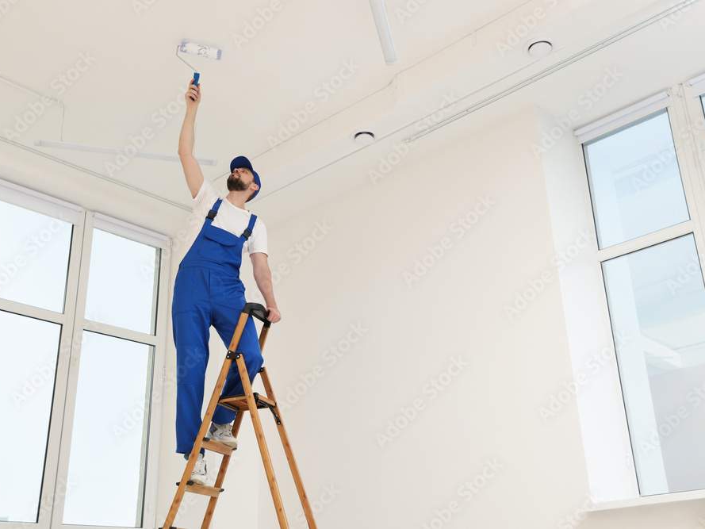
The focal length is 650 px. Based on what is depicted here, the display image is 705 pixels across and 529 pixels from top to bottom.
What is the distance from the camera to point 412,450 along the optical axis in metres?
4.18

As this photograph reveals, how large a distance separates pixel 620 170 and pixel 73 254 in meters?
3.96

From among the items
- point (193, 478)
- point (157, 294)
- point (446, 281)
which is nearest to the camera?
point (193, 478)

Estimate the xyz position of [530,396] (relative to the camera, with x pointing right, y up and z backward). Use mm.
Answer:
(1036, -764, -3773)

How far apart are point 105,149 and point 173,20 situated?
91 cm

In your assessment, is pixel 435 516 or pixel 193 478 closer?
pixel 193 478

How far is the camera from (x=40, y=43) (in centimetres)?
383

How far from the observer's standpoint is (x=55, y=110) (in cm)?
432

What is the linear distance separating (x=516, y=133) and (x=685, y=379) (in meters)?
1.84

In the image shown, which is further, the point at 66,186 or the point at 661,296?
the point at 66,186

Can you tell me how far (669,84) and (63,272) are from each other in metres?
4.40

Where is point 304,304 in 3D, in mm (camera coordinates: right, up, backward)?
(-379, -323, -5203)

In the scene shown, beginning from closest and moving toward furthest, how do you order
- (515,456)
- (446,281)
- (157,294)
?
(515,456) → (446,281) → (157,294)

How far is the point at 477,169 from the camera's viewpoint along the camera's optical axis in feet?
14.6

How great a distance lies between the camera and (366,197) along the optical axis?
5.06m

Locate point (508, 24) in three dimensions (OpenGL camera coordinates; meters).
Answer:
(0.89, 1.37, -3.72)

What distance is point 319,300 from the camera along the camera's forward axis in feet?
16.8

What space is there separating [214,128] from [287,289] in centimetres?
147

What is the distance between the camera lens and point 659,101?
4.19 meters

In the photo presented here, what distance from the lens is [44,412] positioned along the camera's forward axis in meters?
4.47

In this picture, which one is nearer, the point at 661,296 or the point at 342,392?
the point at 661,296

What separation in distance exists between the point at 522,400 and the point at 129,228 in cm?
334

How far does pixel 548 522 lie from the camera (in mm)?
3478
